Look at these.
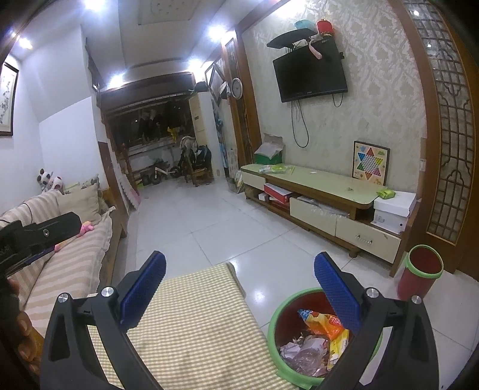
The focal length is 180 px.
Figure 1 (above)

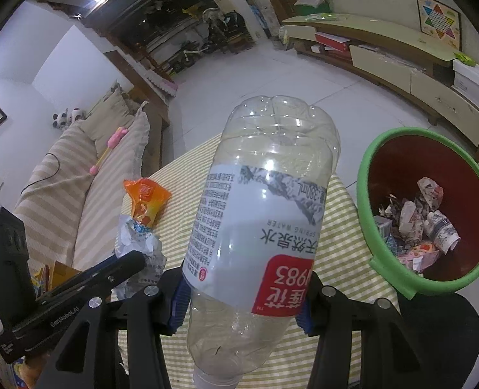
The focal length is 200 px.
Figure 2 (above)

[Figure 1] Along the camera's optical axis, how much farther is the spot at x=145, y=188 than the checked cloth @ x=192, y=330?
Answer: Something like 3.63 meters.
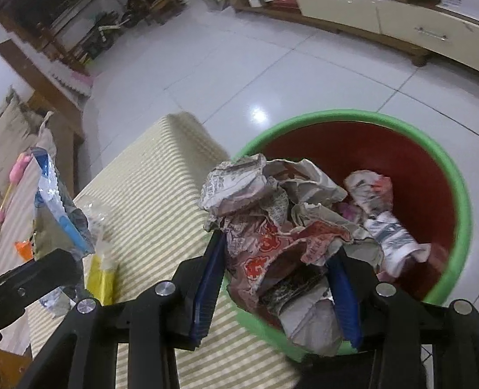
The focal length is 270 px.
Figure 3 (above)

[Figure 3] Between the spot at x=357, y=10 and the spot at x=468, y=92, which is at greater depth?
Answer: It would be the spot at x=357, y=10.
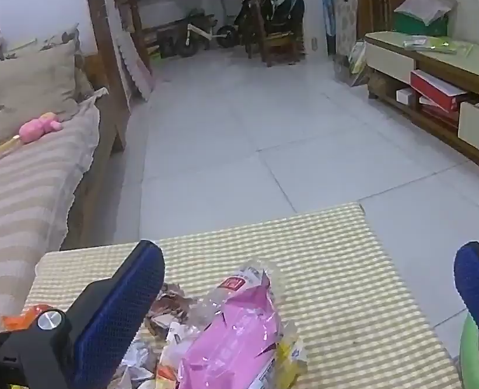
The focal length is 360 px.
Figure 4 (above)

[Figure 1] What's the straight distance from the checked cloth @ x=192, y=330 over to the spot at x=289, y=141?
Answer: It comes to 1.90 meters.
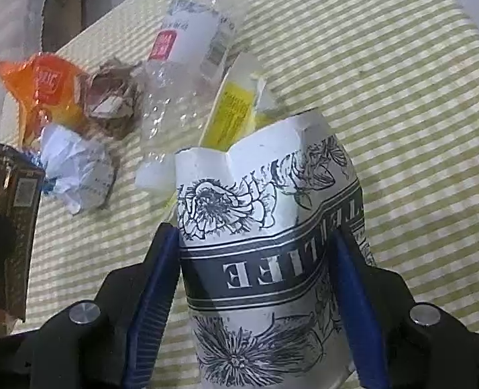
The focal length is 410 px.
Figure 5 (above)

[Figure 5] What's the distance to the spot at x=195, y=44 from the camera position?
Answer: Roughly 0.29 meters.
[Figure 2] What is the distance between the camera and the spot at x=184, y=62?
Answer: The camera is 3.47 meters from the spot at x=184, y=62.
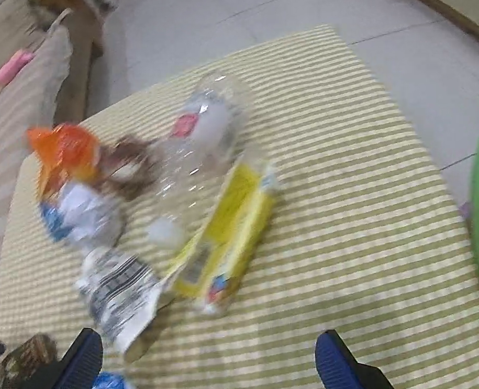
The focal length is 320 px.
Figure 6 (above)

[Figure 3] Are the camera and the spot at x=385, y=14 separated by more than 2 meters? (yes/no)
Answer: No.
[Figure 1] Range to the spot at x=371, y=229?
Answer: It's roughly 0.90 meters from the lens.
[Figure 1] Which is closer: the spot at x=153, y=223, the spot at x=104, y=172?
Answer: The spot at x=104, y=172 is nearer the lens.
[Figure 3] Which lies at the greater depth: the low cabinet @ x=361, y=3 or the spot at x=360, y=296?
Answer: I'd go with the low cabinet @ x=361, y=3.
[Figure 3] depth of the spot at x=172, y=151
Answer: Close to 0.44 meters.
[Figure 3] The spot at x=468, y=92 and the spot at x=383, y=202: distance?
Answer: Around 0.80 meters, point to point.
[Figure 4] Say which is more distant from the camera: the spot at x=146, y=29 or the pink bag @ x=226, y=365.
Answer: Probably the spot at x=146, y=29.
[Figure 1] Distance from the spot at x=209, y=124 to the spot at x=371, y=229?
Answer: That's roughly 3.02 meters.
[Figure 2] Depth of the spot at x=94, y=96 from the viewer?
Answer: It's roughly 1.46 meters from the lens.
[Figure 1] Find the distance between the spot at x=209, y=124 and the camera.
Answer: Depth: 3.09 meters.
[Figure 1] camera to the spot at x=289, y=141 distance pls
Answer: 1.86 meters, roughly.
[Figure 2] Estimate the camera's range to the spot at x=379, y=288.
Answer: Close to 0.17 meters.
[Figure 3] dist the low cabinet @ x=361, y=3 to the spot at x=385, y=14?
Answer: They're about 0.12 meters apart.
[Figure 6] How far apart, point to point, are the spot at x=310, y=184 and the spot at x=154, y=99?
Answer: Close to 0.26 meters.
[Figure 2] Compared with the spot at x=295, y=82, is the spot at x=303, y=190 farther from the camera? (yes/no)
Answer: No.
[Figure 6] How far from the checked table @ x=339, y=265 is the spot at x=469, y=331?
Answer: Roughly 0.12 meters in a straight line.
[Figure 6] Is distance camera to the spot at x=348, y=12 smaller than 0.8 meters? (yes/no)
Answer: No.
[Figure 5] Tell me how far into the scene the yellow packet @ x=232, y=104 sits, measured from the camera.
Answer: 0.27 meters.
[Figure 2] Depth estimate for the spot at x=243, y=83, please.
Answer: 1.69 meters or so.
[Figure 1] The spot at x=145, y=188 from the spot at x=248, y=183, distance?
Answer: Roughly 3.00 meters.
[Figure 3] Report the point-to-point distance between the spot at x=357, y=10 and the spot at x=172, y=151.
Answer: Best guess: 0.98 meters.
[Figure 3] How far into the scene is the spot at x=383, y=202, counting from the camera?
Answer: Close to 0.32 meters.
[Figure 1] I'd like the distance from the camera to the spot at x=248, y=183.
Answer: It's roughly 2.13 meters from the lens.
